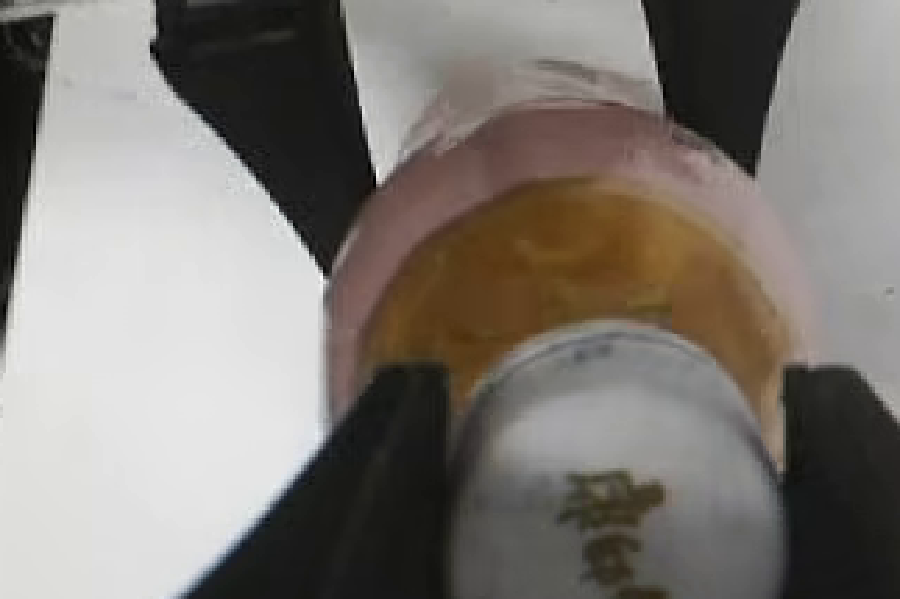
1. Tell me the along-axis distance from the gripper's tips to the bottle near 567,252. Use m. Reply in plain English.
Depth-wise, along the approach, the bottle near 567,252 lies in front of the fingers by 0.027 meters.
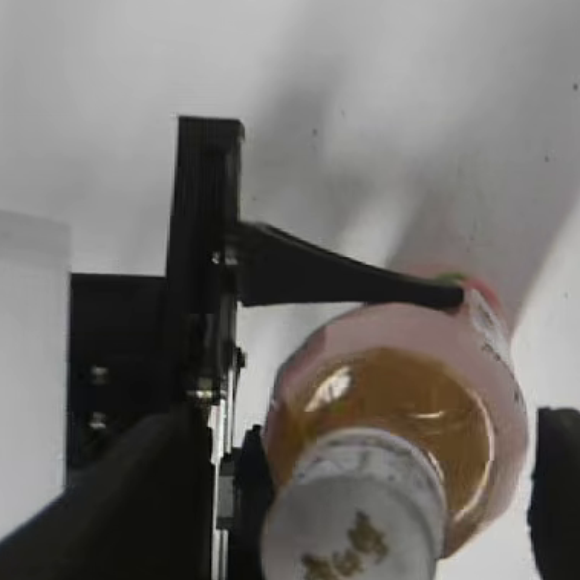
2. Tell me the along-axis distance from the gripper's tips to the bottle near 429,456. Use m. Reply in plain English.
Depth-wise, along the approach, the bottle near 429,456 lies in front of the fingers by 0.014 meters.
